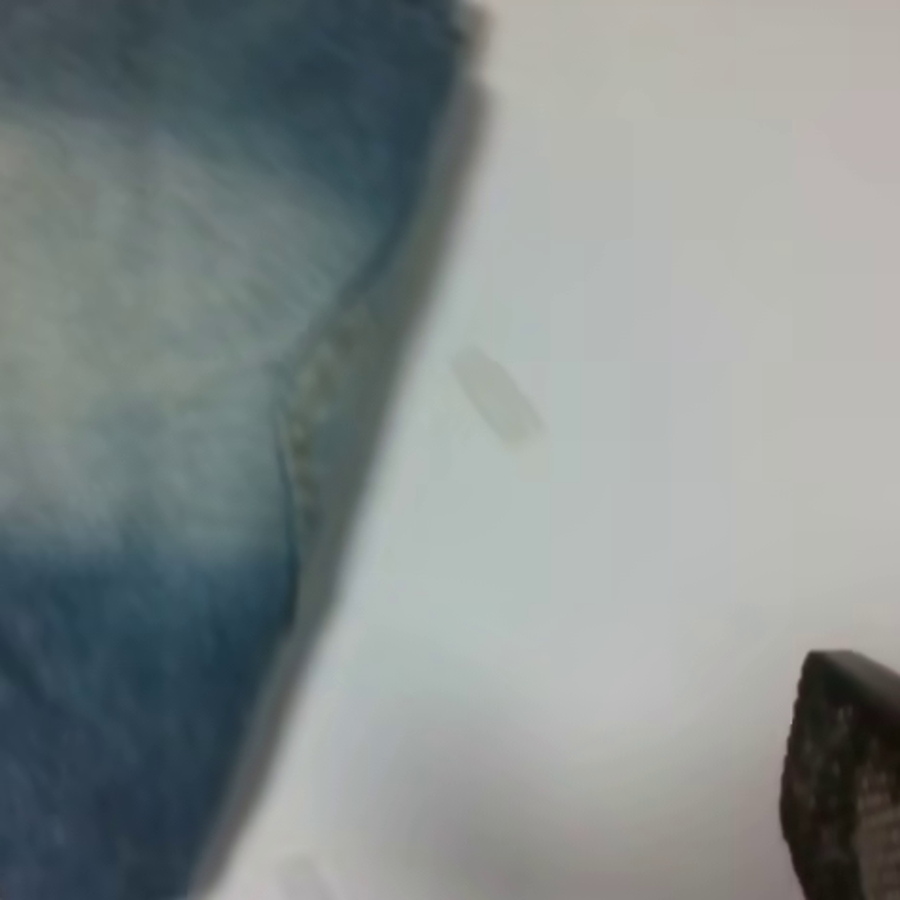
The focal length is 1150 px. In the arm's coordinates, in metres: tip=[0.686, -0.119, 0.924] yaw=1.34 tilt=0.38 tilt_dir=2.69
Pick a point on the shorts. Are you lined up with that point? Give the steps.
Shorts: at (27, 473)
Spot straight below the gripper: (245, 562)
Error right in the picture ≈ -0.049 m
Error up in the picture ≈ 0.020 m
Picture right, in the arm's axes = (cos(yaw), sin(yaw)) = (cos(1.34), sin(1.34)) = (0.229, 0.973)
Picture up, in the arm's axes = (-sin(yaw), cos(yaw)) = (-0.973, 0.229)
Move = error right × picture right + error up × picture up = -0.049 × (0.229, 0.973) + 0.020 × (-0.973, 0.229) = (-0.031, -0.043) m
Goal = tip + move = (0.686, -0.119) + (-0.031, -0.043) = (0.655, -0.162) m
Distance to move = √((-0.031)² + (-0.043)²) = 0.053 m
Lined up (within 0.02 m)? 0.053 ≥ 0.02, so no
